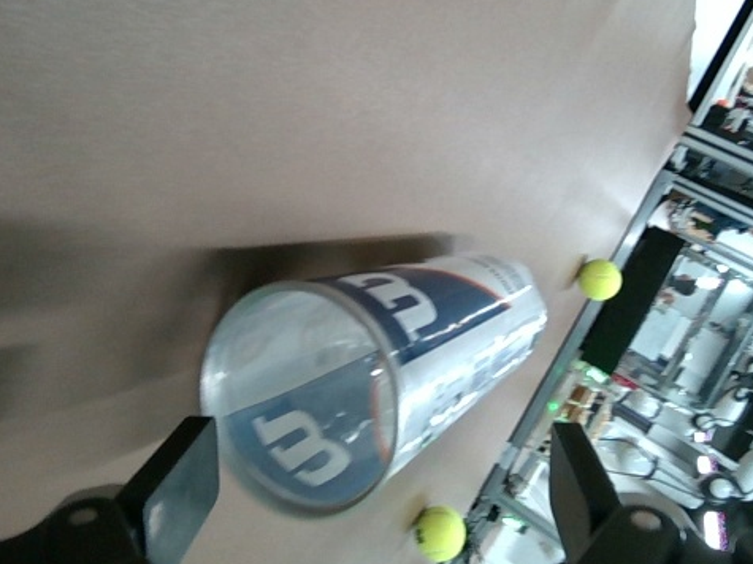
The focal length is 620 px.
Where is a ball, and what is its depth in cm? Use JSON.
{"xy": [441, 536], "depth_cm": 79.7}
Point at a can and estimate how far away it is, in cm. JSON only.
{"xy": [332, 377], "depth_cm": 21.6}
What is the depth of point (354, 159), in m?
0.227
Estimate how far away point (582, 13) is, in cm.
37.9
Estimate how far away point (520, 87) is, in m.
0.347
